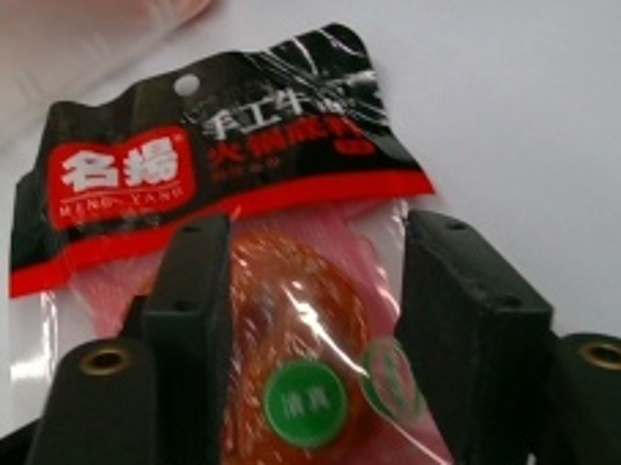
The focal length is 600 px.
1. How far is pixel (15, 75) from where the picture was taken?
17.3 cm.
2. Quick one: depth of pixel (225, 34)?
20.7 cm.
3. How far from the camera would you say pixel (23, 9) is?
15.8 cm.
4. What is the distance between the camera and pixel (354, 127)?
16.8 cm.
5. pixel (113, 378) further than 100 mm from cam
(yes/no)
No.
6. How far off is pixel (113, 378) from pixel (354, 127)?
11.8 cm.
